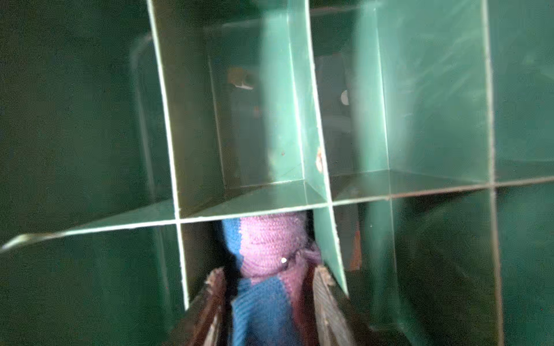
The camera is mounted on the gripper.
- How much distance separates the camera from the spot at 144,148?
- 14.5 cm
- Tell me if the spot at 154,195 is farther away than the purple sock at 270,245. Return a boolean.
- True
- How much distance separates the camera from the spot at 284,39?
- 13.9 cm
